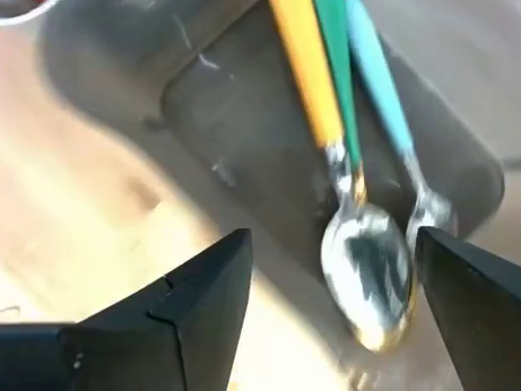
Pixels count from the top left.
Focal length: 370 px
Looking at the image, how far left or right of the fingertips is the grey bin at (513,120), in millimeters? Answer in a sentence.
Seen from the wrist camera, the grey bin at (513,120) is offset from the fingertips by 105 mm to the right.
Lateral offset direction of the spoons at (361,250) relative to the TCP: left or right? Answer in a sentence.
In the photo, the spoons at (361,250) is found to the right of the gripper.
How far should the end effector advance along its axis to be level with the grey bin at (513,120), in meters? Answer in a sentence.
The forward offset of the grey bin at (513,120) from the gripper's fingertips along the gripper's pointing direction is 0.111 m.
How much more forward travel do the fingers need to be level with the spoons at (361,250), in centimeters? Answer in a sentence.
Moving straight along its axis, the tool tip reaches the level of the spoons at (361,250) after 6.3 cm.
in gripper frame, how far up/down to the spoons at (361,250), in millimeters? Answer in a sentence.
In the end effector's frame, the vertical correction needed to align with the spoons at (361,250) is 38 mm down.
